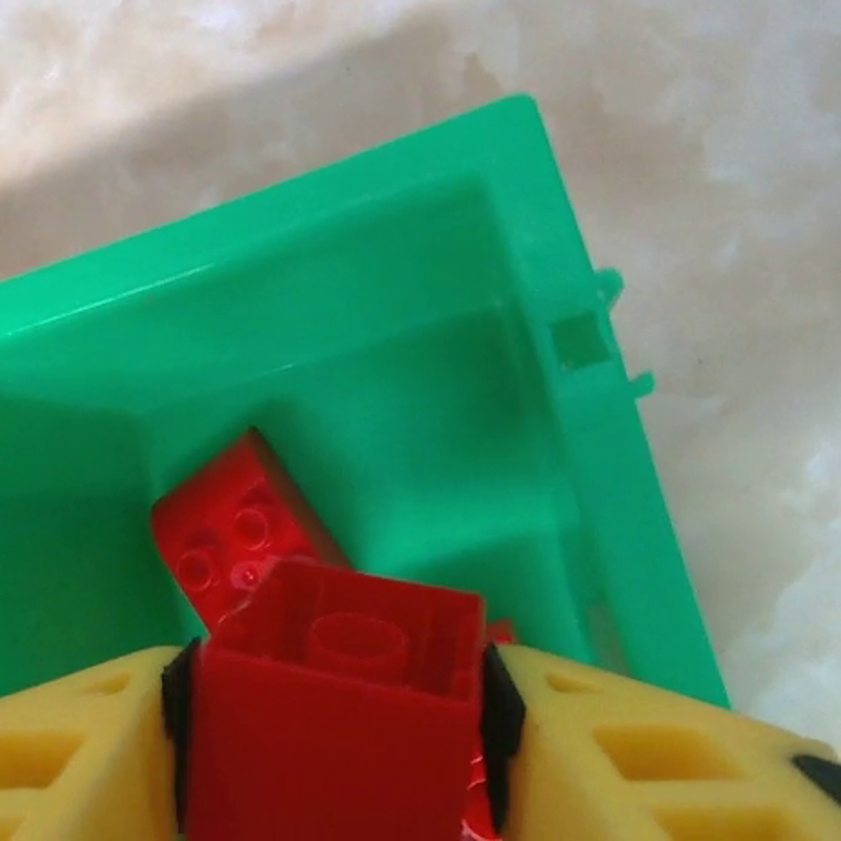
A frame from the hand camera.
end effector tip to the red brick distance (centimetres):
7.5
